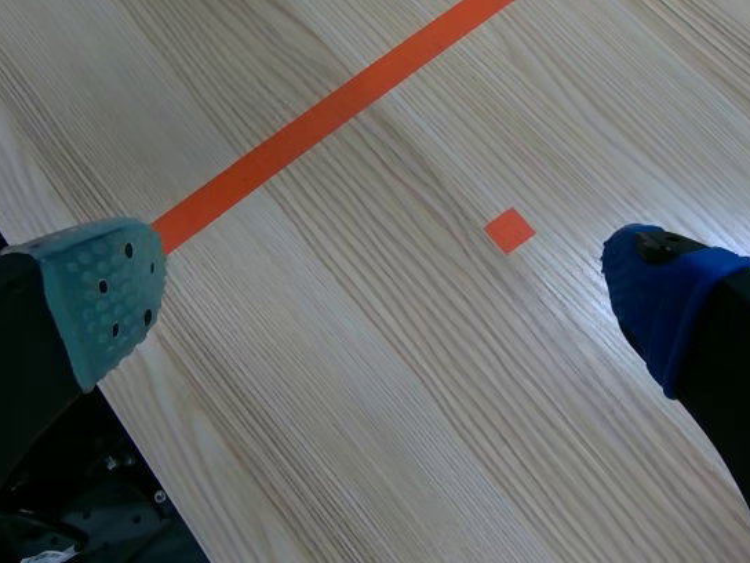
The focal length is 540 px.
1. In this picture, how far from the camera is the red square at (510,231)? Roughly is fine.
Estimated at 29 cm.
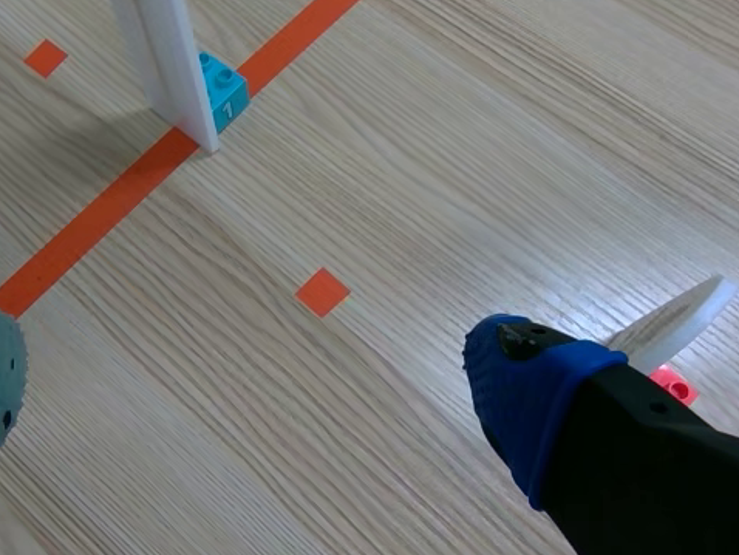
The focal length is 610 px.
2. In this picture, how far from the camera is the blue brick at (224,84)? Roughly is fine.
Estimated at 32 cm.
